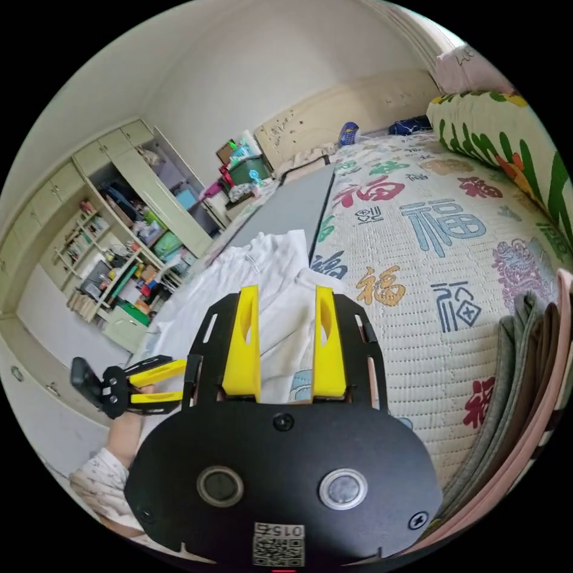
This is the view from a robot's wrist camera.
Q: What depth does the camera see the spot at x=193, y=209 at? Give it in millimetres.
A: It's about 5583mm away.
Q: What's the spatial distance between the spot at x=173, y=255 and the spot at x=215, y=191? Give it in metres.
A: About 2.563m, straight-line.
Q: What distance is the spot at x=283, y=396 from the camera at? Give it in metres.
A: The depth is 0.416m.
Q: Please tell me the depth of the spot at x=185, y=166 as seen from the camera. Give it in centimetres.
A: Estimated at 460.1cm.
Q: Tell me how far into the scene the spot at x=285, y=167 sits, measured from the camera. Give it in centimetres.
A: It's about 335.9cm away.
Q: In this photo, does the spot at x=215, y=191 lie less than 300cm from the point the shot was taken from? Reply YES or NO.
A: NO
